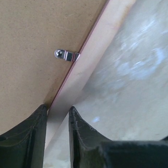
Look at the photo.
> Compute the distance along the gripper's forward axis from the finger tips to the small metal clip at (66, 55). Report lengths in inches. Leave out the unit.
1.0
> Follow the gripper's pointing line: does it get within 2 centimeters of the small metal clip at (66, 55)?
no
